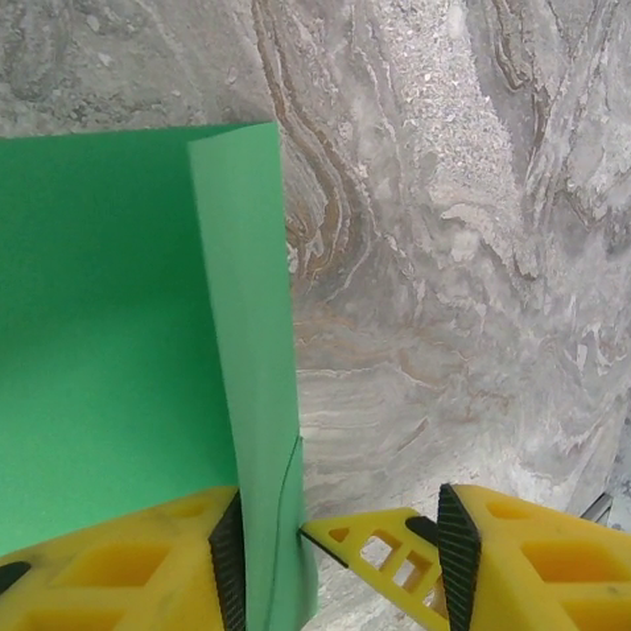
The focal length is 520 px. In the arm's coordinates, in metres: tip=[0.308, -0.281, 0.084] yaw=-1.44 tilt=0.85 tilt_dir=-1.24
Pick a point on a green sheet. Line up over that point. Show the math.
Green sheet: at (99, 388)
Going straight down, the gripper lands at: (164, 406)
Gap right in the image ≈ -0.014 m
Gap up in the image ≈ 0.009 m
Image right, in the arm's axes = (cos(yaw), sin(yaw)) = (cos(-1.44), sin(-1.44)) = (0.130, -0.991)
Image up, in the arm's axes = (-sin(yaw), cos(yaw)) = (0.991, 0.130)
Move = gap right × image right + gap up × image up = -0.014 × (0.130, -0.991) + 0.009 × (0.991, 0.130) = (0.007, 0.015) m
Goal = tip + move = (0.308, -0.281) + (0.007, 0.015) = (0.315, -0.266) m
Distance to move = √(0.007² + 0.015²) = 0.017 m
Lined up to begin with (within 0.02 m)? 0.017 < 0.02, so yes
